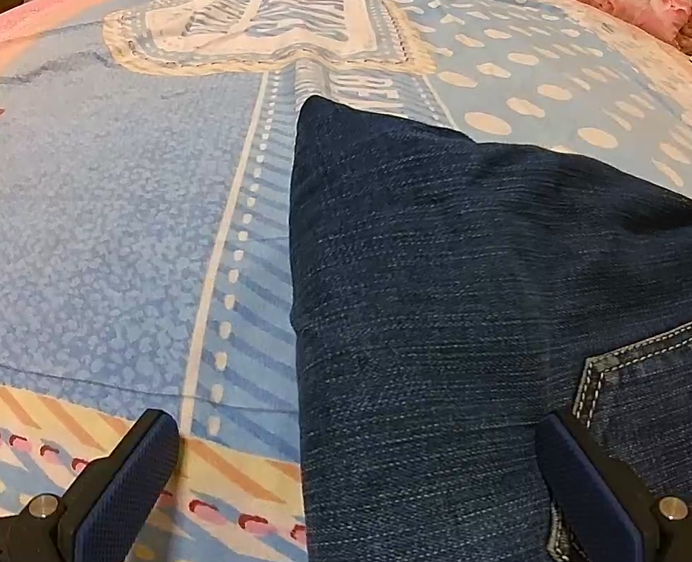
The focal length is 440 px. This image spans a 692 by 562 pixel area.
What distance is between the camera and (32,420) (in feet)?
0.36

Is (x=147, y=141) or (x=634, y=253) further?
(x=147, y=141)

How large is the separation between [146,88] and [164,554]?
282mm

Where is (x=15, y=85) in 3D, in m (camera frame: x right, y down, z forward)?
(-0.278, -0.165, 0.258)

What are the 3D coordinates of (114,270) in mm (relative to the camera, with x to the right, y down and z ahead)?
(-90, -4, 152)

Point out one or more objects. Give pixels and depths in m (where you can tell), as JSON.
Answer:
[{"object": "bed", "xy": [66, 226], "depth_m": 0.165}, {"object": "folded jeans", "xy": [492, 311]}]

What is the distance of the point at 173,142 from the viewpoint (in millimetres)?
215

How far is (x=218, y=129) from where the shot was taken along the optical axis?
0.740 feet

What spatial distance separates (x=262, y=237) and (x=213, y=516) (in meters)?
0.11

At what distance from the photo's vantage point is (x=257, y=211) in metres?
0.18

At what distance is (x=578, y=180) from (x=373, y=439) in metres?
0.10

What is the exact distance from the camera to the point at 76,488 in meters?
0.07

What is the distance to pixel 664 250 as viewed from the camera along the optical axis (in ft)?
0.40

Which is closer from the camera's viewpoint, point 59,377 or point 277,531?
point 277,531

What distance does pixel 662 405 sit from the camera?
10.1 cm

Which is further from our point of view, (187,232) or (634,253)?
(187,232)

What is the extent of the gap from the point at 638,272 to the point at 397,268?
8.2cm

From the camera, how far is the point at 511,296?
0.369 feet
